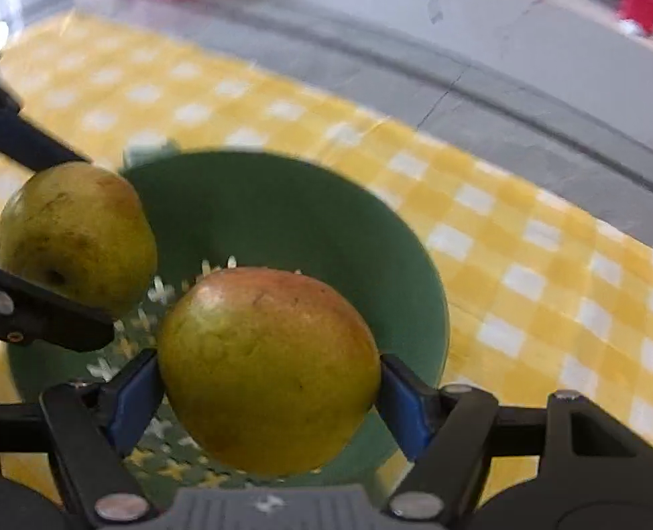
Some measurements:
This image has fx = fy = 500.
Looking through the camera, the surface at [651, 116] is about 1.214 meters away.
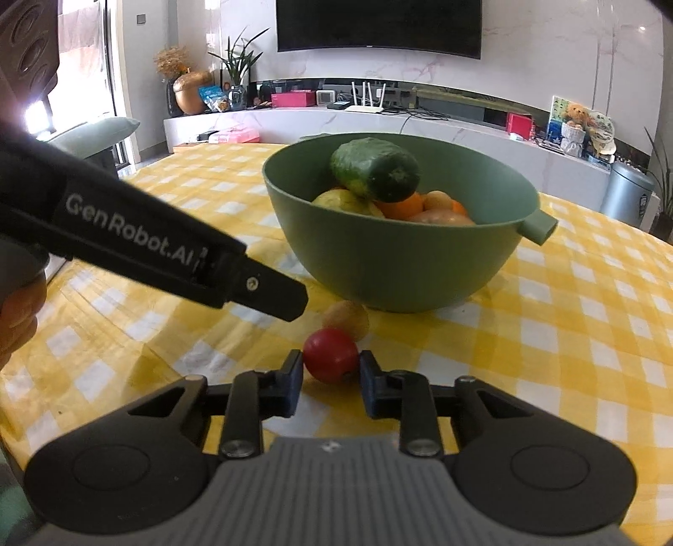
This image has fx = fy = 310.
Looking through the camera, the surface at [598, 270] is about 0.240 meters away.
